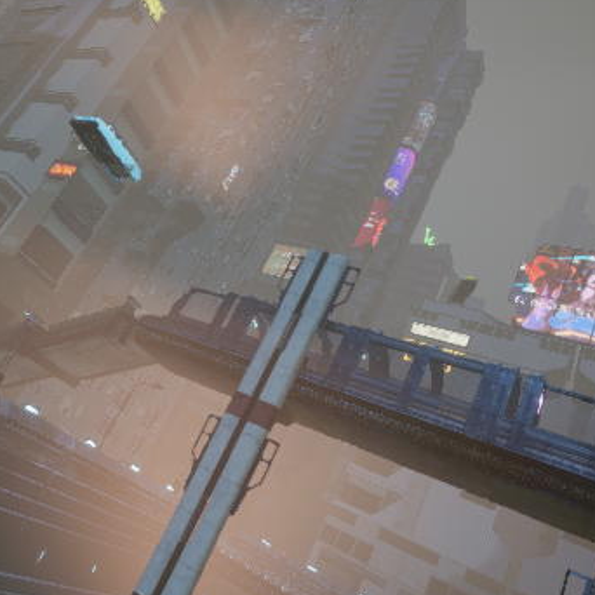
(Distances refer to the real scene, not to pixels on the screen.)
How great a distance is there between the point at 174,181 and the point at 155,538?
4100 centimetres

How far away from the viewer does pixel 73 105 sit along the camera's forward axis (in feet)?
161

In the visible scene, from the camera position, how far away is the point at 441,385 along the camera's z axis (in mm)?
28674

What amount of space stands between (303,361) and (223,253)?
4402 cm

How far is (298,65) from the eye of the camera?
74040mm

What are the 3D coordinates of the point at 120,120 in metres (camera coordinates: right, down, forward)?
(-16.98, -16.82, 50.86)

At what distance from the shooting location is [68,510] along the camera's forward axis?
3280 cm

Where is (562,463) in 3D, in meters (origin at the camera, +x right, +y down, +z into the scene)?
(9.13, 5.86, 21.37)

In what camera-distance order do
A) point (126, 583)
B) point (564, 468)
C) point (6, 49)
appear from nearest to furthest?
point (564, 468) → point (126, 583) → point (6, 49)

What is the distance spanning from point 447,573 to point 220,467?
67.3m

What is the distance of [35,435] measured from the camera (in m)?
29.9

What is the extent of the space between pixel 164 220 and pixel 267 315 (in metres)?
38.8

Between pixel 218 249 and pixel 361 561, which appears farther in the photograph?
pixel 361 561

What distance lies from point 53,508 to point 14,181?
28199 millimetres

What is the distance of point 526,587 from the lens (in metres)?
76.1

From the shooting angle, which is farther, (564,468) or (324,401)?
(324,401)

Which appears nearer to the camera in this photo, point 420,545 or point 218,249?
point 218,249

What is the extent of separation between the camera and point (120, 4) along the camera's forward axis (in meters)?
54.3

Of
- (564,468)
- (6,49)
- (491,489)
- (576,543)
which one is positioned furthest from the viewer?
(576,543)

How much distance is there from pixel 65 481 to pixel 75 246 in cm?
2451

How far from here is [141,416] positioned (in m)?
59.3

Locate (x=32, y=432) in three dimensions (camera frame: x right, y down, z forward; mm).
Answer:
(-15047, 7611, 29556)

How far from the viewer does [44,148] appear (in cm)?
4695
